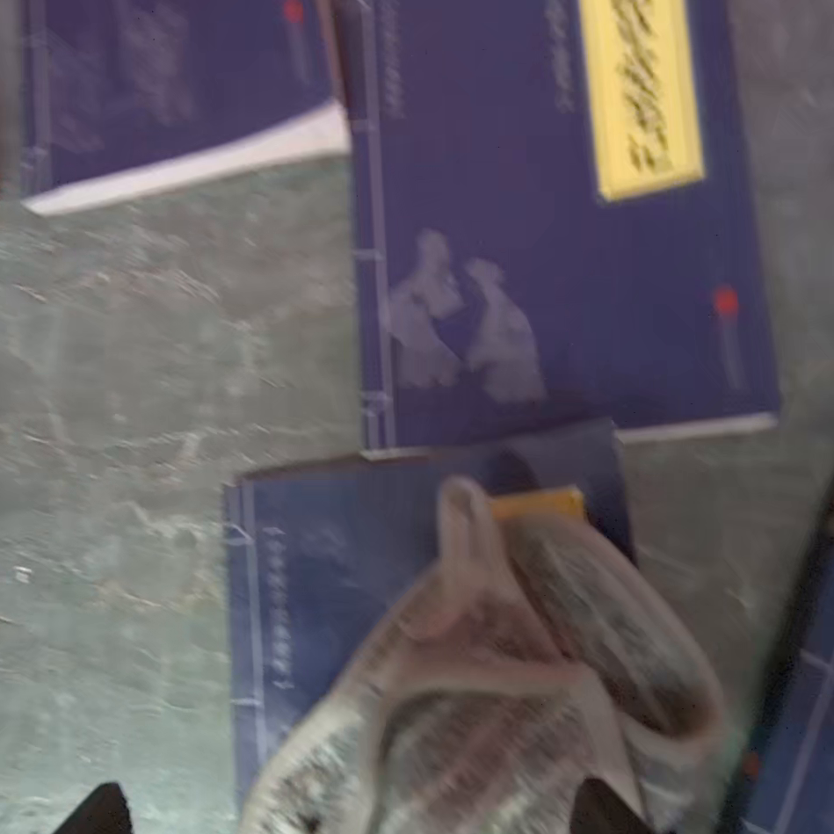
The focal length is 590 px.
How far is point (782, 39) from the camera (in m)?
0.218
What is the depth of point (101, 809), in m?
0.087
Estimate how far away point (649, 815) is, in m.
0.145
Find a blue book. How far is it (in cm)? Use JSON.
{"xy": [560, 268], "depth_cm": 20.3}
